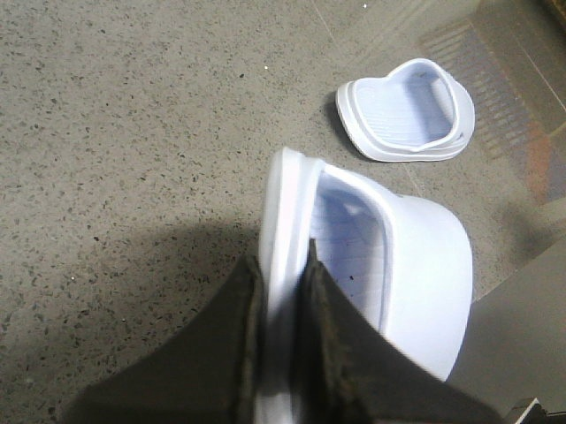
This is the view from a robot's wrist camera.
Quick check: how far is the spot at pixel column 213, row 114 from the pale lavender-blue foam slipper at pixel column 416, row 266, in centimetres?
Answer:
~19.8 centimetres
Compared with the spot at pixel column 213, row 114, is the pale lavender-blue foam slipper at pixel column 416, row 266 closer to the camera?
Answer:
yes
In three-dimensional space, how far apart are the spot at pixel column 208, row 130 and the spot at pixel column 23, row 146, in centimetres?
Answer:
~11.4 centimetres
